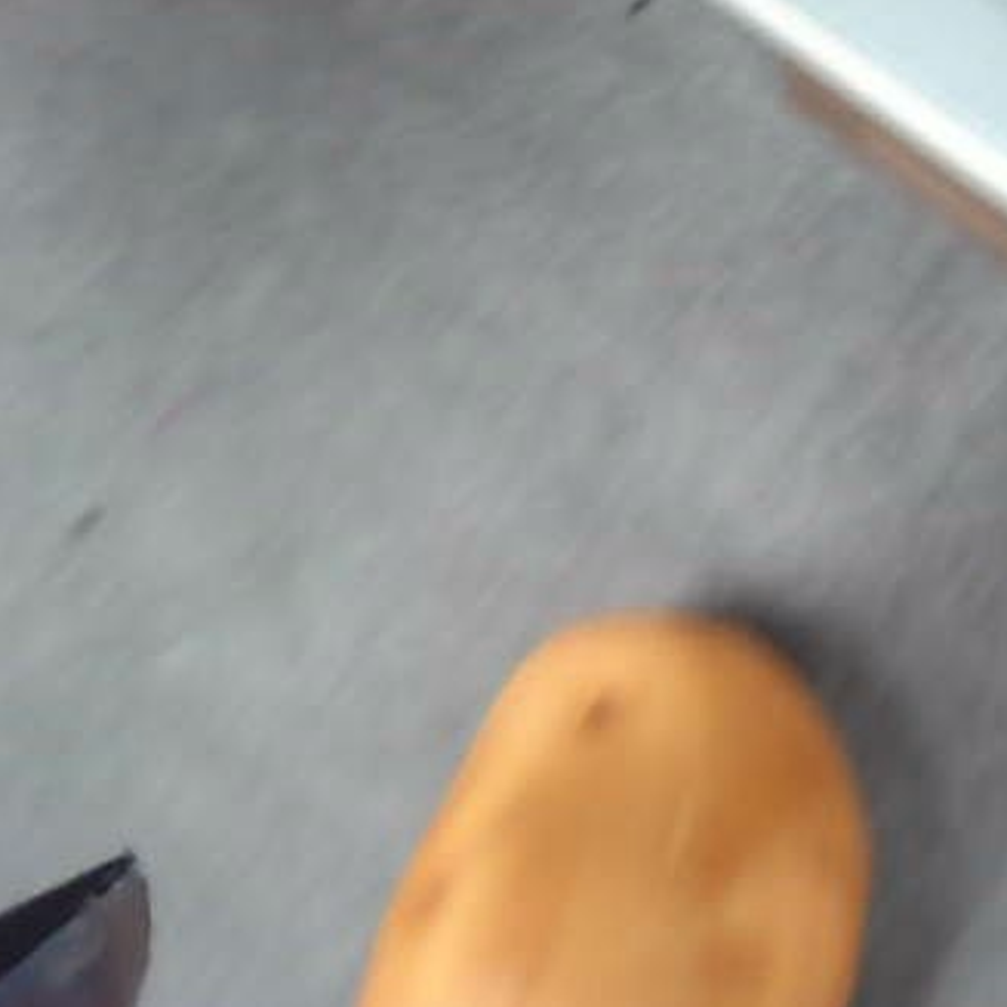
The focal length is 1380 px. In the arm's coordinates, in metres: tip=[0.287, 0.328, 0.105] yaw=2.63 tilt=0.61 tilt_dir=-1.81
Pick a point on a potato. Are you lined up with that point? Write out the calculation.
Potato: pixel (617, 943)
Where the gripper would land if it went straight down: (700, 902)
Offset right in the image: about -0.010 m
Offset up in the image: about -0.005 m
Image right, in the arm's axes = (cos(yaw), sin(yaw)) = (cos(2.63), sin(2.63)) = (-0.872, 0.490)
Image up, in the arm's axes = (-sin(yaw), cos(yaw)) = (-0.490, -0.872)
Move = offset right * image right + offset up * image up = -0.010 * (-0.872, 0.490) + (-0.005) * (-0.490, -0.872) = (0.011, -0.001) m
New position = tip + move = (0.287, 0.328) + (0.011, -0.001) = (0.298, 0.327) m
Length of the move = sqrt(0.011^2 + (-0.001)^2) = 0.011 m
Lined up (within 0.02 m)? 0.011 < 0.02, so yes
